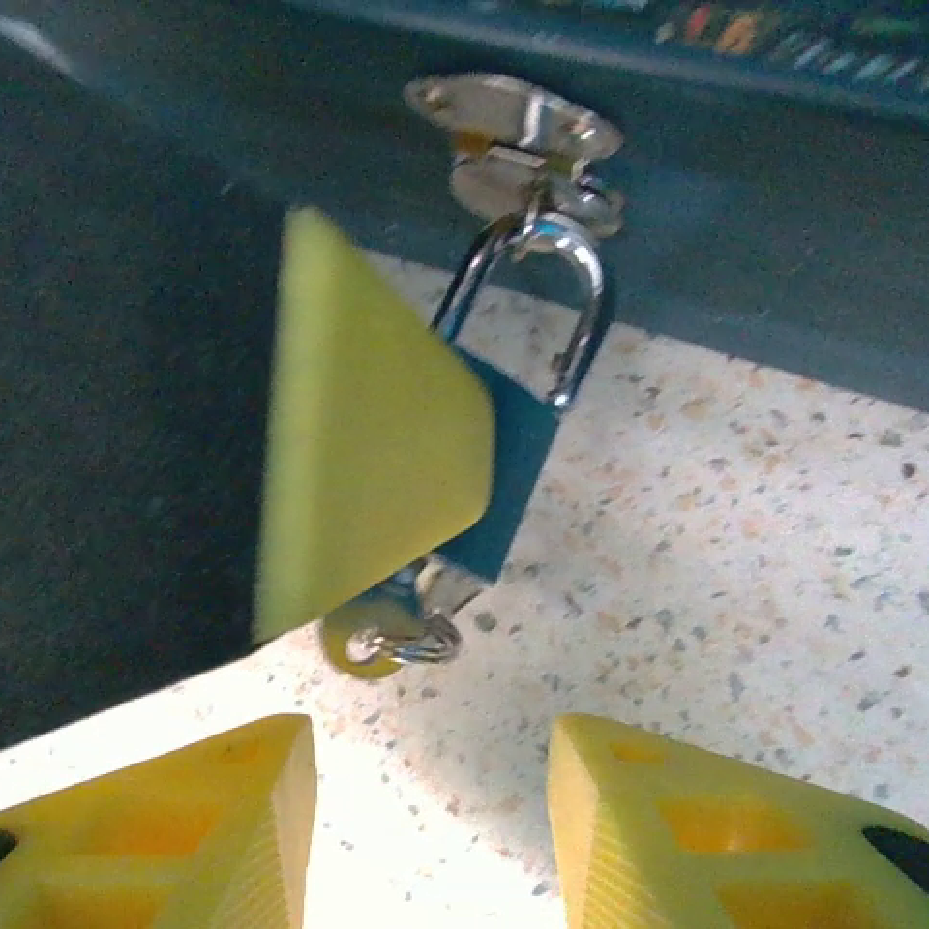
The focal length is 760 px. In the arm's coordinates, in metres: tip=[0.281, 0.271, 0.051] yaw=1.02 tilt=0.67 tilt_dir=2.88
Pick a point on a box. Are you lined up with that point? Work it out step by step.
Box: at (29, 388)
Where the gripper would land if lowered vertically: (481, 712)
Gap right in the image ≈ -0.014 m
Gap up in the image ≈ 0.032 m
Image right, in the arm's axes = (cos(yaw), sin(yaw)) = (cos(1.02), sin(1.02)) = (0.523, 0.852)
Image up, in the arm's axes = (-sin(yaw), cos(yaw)) = (-0.852, 0.523)
Move = gap right × image right + gap up × image up = -0.014 × (0.523, 0.852) + 0.032 × (-0.852, 0.523) = (-0.035, 0.005) m
Target = tip + move = (0.281, 0.271) + (-0.035, 0.005) = (0.246, 0.276) m
Distance to move = √((-0.035)² + 0.005²) = 0.035 m
Lined up (within 0.02 m)? 0.035 ≥ 0.02, so no
